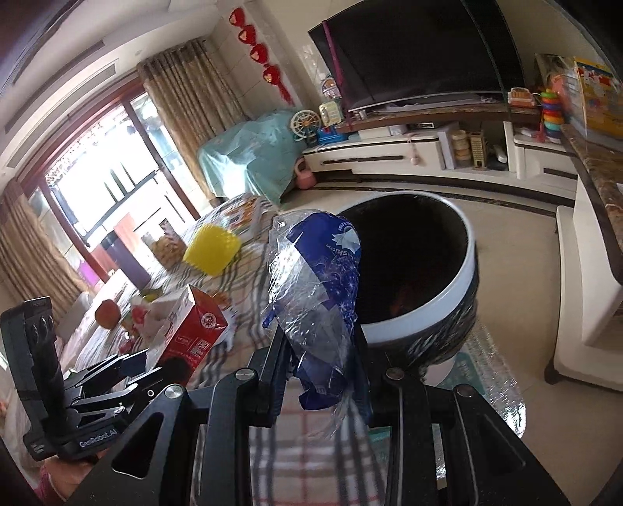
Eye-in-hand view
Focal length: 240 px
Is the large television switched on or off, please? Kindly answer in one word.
Off
The carton at x=191, y=331 is how far from the surface at x=243, y=91? Measure in cm. No need to be exact.
Roughly 304cm.
In this picture, how far from the camera is the surface at x=256, y=114? Measure in cm. No need to be exact.
Roughly 235cm.
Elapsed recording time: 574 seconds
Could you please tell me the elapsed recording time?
The elapsed recording time is 574 seconds.
I'd like to know which is nearer the camera: the carton at x=191, y=331 or the surface at x=380, y=394.
The surface at x=380, y=394.
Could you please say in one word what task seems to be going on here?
Tidying
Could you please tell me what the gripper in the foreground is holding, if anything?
A crumpled blue and clear plastic wrapper
the surface at x=243, y=91 further from lens than the surface at x=408, y=195
Yes.
